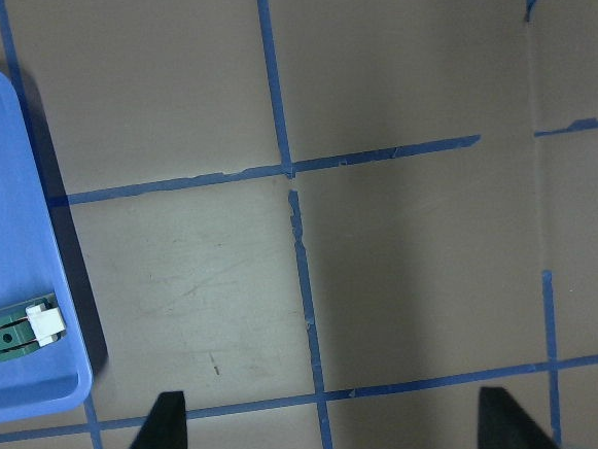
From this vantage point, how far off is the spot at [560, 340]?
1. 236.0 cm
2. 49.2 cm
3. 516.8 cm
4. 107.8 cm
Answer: 2. 49.2 cm
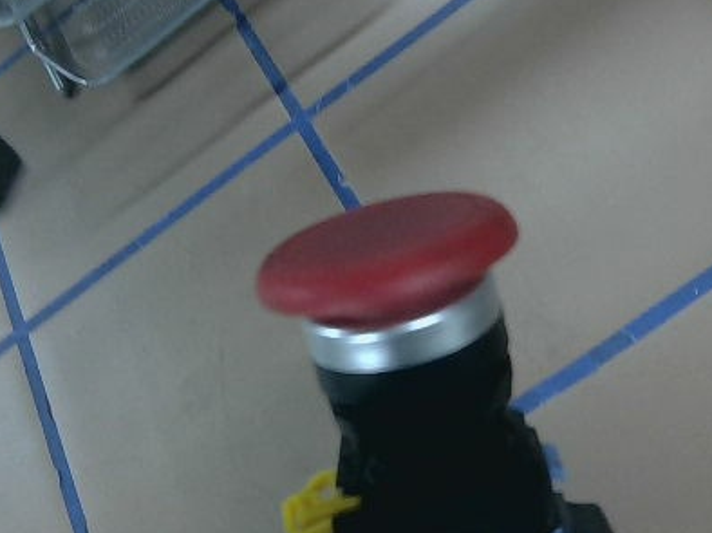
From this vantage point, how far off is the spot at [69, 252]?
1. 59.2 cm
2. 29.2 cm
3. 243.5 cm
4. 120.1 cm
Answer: 1. 59.2 cm
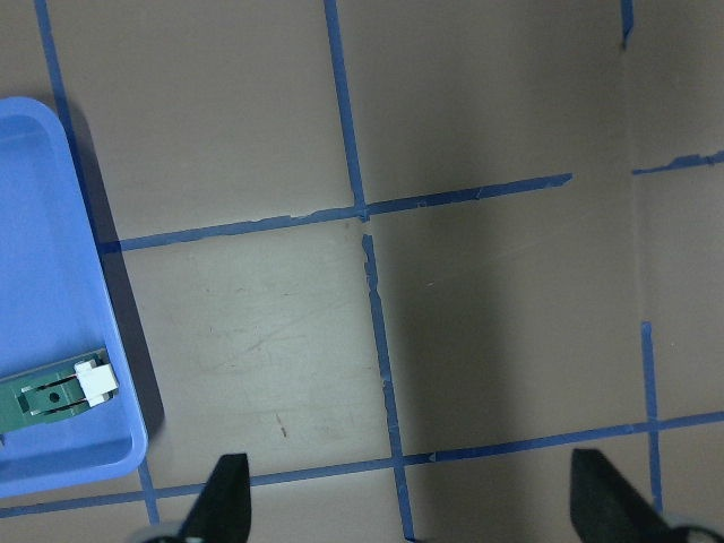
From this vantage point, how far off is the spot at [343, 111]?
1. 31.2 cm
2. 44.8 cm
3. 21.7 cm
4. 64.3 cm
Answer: 2. 44.8 cm
